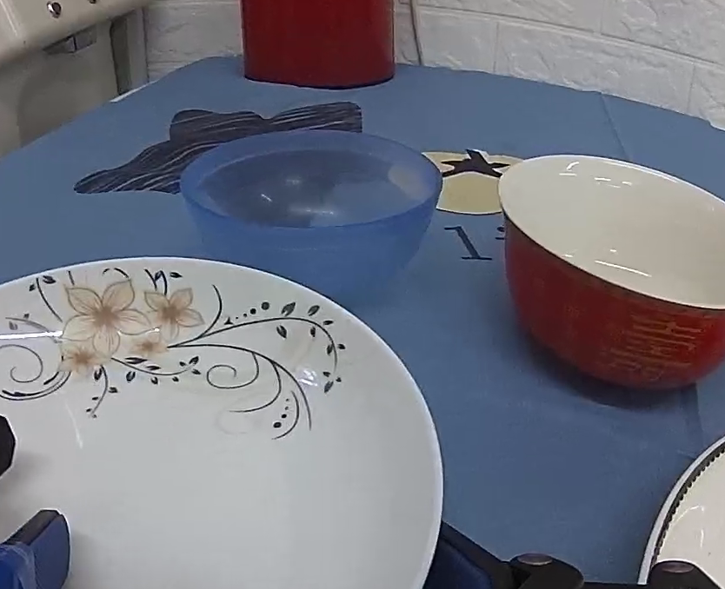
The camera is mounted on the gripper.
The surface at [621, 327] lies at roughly 18.0 cm from the camera.
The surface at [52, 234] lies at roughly 29.6 cm from the camera.
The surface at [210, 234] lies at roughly 23.3 cm from the camera.
